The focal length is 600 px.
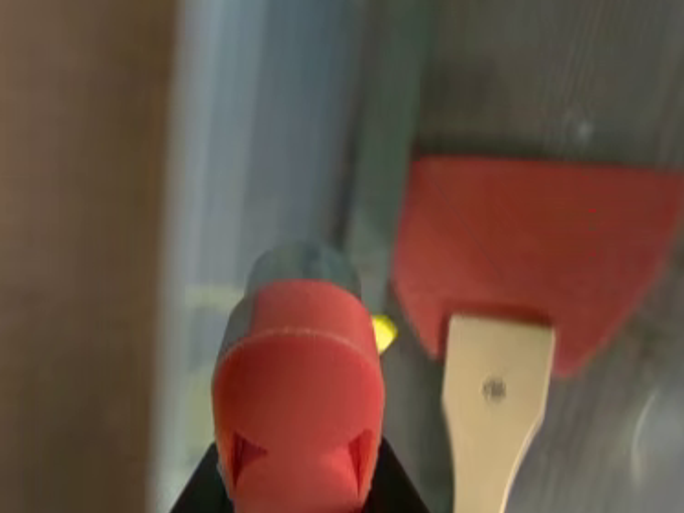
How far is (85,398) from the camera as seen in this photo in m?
0.27

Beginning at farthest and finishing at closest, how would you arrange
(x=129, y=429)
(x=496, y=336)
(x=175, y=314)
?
(x=129, y=429), (x=175, y=314), (x=496, y=336)

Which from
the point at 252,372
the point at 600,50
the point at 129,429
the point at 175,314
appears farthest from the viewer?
the point at 129,429

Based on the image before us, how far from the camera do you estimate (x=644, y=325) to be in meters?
0.21

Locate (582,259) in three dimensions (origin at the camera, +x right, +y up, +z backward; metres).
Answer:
(0.082, -0.001, -0.208)

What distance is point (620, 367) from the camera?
21.6cm

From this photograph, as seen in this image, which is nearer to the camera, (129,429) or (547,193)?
(547,193)

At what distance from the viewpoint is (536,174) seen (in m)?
0.20

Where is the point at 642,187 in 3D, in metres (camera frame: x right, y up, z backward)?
(0.097, 0.022, -0.199)

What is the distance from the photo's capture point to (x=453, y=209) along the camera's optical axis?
8.40 inches

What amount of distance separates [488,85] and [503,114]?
0.01 m

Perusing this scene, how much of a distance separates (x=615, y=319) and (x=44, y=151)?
0.23m

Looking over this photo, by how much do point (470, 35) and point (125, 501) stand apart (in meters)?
0.26

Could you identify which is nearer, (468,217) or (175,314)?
(468,217)

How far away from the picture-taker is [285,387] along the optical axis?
0.213ft

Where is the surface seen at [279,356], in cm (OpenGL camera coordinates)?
(-0.7, -1.1, -6.5)

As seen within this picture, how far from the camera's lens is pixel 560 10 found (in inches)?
7.51

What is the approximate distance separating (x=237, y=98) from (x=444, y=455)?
160 mm

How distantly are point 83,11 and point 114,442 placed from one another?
0.19m

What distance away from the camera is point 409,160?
0.21 metres

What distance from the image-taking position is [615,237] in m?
0.20
